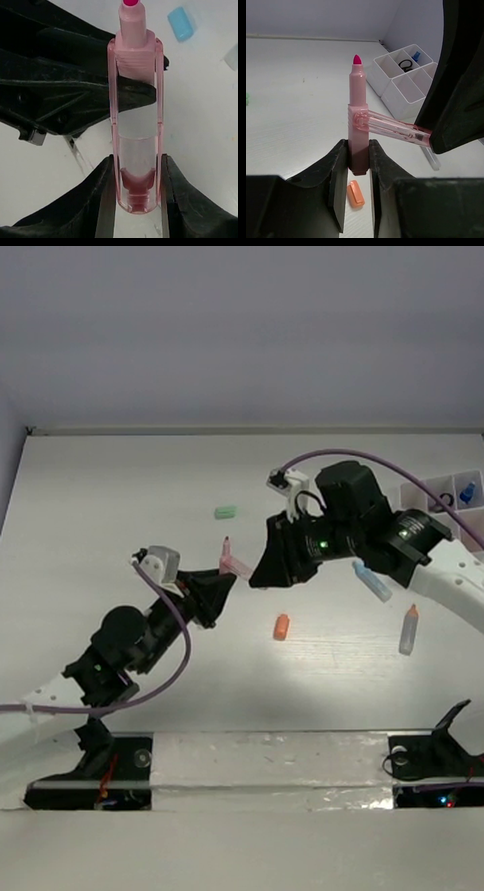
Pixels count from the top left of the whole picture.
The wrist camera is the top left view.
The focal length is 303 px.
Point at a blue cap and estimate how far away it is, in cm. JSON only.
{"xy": [179, 22], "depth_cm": 39.6}
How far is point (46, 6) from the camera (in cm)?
17.2
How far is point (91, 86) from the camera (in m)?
0.16
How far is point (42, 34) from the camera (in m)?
0.17
